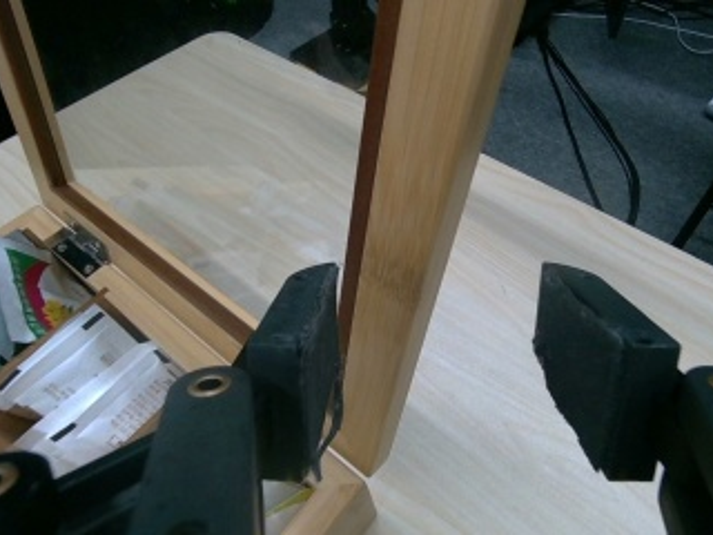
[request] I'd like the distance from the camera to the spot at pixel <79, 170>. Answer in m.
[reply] 0.248m.
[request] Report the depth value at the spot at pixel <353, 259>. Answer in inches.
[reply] 5.0in.
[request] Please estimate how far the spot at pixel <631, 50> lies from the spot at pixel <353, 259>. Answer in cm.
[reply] 178.1cm.
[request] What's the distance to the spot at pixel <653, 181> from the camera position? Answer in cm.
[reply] 116.9cm.
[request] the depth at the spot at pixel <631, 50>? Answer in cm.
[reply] 149.5cm.
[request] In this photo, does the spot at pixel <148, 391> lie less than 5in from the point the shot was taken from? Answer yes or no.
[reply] No.
